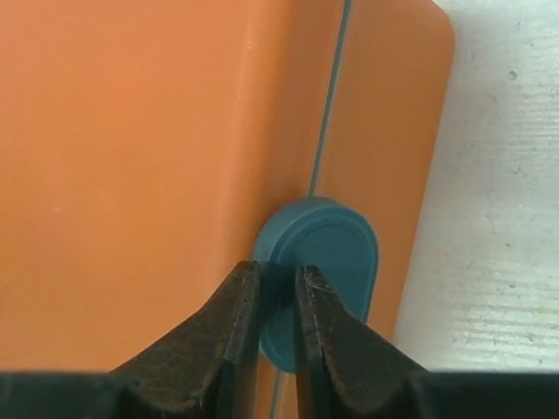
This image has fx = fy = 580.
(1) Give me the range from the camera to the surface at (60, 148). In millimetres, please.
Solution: 182 millimetres
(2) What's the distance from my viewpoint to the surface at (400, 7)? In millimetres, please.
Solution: 193 millimetres
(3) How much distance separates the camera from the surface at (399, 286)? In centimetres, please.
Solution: 27.1 centimetres
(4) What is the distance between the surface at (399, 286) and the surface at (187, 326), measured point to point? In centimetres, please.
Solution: 18.7 centimetres
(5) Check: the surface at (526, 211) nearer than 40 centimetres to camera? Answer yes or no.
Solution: yes
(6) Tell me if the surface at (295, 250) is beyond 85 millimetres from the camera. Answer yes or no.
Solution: yes
